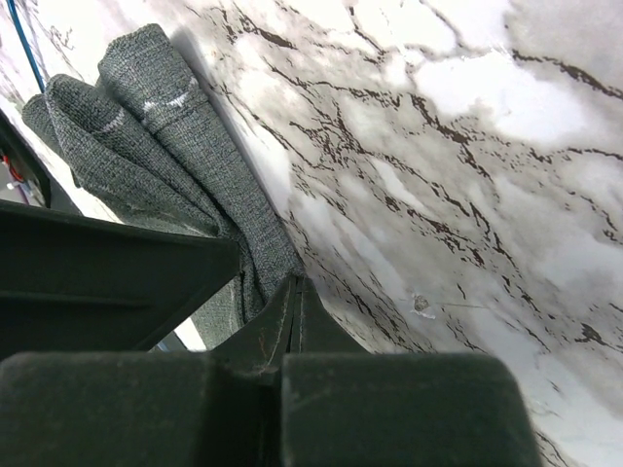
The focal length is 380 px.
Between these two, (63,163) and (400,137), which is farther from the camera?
(63,163)

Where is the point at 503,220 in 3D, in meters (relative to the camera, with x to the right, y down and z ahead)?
(0.042, -0.003, 0.085)

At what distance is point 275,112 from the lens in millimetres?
116

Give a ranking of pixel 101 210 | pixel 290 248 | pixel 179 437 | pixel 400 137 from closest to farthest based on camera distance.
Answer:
pixel 179 437 < pixel 400 137 < pixel 290 248 < pixel 101 210

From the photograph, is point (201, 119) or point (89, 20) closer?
point (201, 119)

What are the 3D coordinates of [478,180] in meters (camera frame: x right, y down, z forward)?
(0.036, -0.012, 0.085)

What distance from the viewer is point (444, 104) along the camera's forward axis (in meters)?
0.08

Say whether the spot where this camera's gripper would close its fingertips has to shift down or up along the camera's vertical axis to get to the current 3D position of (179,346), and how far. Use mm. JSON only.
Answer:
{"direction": "down", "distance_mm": 89}

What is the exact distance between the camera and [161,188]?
0.448 ft

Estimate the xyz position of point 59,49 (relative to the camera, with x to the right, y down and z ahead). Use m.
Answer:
(-0.136, -0.100, 0.202)

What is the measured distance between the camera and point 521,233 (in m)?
0.08

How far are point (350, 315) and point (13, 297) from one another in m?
0.10

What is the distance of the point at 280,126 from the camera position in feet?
0.39

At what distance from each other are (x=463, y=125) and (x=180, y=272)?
0.314 ft

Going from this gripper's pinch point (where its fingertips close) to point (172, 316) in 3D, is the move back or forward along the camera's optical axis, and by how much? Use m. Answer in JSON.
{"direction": "back", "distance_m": 0.027}

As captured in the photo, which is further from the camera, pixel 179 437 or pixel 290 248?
pixel 290 248

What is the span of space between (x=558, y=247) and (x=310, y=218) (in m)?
0.07

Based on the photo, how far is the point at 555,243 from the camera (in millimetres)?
80

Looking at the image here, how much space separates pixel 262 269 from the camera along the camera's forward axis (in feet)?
0.48

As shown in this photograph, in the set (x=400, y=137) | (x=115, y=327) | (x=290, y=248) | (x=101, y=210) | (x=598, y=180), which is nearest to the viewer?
(x=598, y=180)

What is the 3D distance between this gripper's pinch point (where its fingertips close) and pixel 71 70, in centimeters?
17.7

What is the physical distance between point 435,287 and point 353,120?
52 mm

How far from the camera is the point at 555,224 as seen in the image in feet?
0.26

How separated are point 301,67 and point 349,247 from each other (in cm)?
5.6

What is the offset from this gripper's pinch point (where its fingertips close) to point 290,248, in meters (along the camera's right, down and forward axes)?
(-0.003, -0.015, -0.004)

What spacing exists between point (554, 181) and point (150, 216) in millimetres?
139

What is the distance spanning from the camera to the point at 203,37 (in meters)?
0.12
